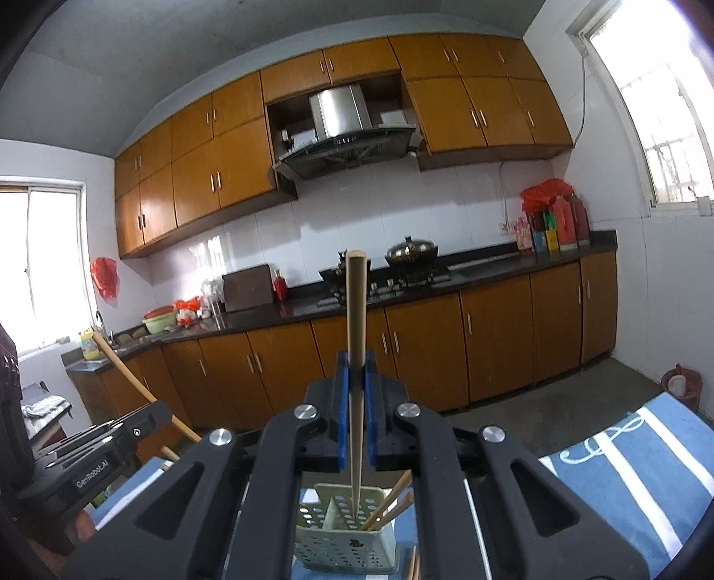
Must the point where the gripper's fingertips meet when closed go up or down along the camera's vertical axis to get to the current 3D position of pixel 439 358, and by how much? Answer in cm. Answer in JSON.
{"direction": "down", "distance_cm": 31.1}

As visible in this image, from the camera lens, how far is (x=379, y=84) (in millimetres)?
1452

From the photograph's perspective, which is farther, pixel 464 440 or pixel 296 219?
pixel 296 219

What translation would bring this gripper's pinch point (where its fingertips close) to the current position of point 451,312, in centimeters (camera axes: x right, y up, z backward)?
(47.1, -7.1, -116.8)

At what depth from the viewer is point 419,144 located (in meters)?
1.514

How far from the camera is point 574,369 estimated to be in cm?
132.3

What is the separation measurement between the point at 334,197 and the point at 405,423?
1.895m

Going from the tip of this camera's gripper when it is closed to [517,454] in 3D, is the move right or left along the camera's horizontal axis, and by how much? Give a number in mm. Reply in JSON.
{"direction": "right", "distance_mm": 41}

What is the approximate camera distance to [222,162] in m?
1.487

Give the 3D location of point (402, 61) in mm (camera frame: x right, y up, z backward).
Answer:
(298, 1469, -1282)

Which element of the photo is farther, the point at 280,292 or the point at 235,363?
the point at 280,292

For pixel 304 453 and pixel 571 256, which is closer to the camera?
pixel 304 453

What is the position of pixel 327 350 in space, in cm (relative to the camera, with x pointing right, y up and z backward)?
(-14.6, -30.7, -138.5)

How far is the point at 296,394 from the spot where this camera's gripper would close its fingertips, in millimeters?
1465

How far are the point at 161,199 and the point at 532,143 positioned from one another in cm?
257.8

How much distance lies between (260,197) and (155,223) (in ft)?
2.987

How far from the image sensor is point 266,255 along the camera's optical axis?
1934 mm

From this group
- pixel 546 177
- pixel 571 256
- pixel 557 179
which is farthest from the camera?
pixel 546 177

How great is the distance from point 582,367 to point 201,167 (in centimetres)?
289.1

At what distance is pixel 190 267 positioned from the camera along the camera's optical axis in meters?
2.026

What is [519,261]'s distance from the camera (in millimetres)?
1430

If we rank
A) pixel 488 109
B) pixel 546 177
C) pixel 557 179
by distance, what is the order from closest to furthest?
pixel 488 109
pixel 557 179
pixel 546 177

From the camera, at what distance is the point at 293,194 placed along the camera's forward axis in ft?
5.826

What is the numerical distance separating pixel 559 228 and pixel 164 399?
111.55 inches

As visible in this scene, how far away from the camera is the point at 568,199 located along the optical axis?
4.367ft

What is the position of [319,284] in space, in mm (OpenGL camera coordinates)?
(-255, 47, -1907)

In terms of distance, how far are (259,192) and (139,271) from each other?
153.9cm
